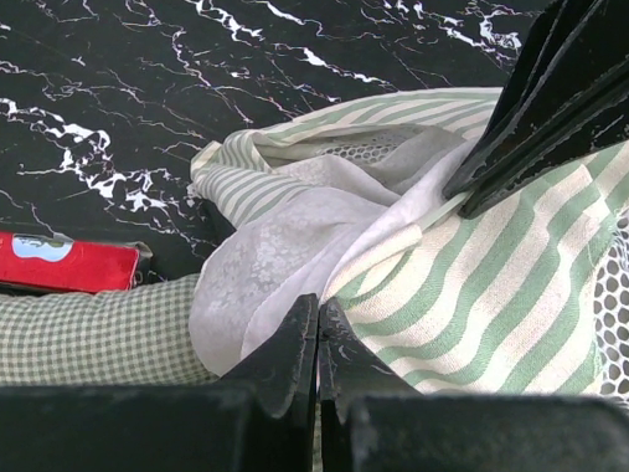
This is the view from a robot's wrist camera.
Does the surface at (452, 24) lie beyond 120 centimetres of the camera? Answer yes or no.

no

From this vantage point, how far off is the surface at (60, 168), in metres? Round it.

0.47 metres

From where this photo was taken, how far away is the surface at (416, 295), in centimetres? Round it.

16 centimetres

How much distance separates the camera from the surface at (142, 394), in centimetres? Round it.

3 centimetres

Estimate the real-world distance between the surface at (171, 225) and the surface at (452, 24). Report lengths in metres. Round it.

0.37 metres

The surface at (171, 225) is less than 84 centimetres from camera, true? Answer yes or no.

yes

